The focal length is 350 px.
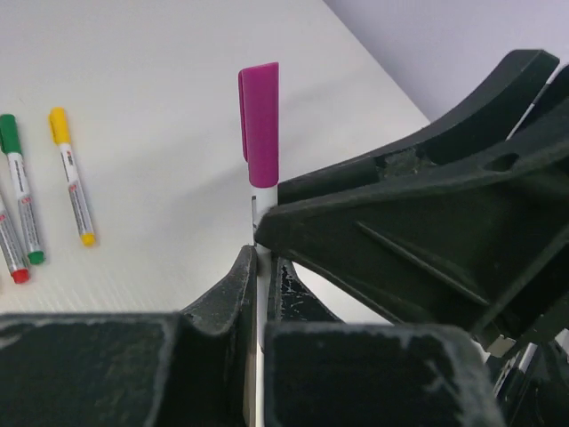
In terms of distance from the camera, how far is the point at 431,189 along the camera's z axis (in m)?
0.103

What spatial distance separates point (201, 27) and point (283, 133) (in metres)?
0.193

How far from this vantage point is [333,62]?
0.569 m

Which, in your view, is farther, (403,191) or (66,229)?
(66,229)

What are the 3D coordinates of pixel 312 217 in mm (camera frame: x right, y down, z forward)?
(10, 1, 117)

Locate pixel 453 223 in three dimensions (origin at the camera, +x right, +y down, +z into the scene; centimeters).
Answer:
(5.4, 0.2, 10.9)

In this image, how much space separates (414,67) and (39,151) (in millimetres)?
587

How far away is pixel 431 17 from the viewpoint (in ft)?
1.864

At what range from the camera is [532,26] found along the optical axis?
483mm

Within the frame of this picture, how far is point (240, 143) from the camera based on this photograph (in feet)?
1.324

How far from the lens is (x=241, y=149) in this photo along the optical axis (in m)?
0.400

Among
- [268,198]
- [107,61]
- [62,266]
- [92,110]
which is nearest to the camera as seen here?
[268,198]

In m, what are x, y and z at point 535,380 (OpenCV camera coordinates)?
(0.293, 0.191, 0.401)

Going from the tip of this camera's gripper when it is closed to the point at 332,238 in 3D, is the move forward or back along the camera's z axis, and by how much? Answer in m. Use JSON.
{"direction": "back", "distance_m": 0.030}

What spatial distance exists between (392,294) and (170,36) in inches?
17.50

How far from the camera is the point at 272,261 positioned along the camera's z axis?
0.411 feet

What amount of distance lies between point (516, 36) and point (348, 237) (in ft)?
1.846

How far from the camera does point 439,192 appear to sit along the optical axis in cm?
10.3

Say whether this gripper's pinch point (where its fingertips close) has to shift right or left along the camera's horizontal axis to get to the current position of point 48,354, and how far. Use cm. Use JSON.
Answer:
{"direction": "left", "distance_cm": 2.3}

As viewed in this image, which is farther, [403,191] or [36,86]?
[36,86]

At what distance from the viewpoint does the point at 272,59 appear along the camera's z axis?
504mm

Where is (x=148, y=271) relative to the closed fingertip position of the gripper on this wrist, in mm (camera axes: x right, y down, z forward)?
(-116, 28, 144)

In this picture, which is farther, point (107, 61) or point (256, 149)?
point (107, 61)

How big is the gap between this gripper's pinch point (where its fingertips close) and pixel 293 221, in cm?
3.5

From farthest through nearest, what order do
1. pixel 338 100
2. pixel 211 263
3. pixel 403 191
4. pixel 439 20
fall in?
pixel 439 20 > pixel 338 100 > pixel 211 263 > pixel 403 191

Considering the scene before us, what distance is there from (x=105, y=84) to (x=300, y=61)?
0.290 meters
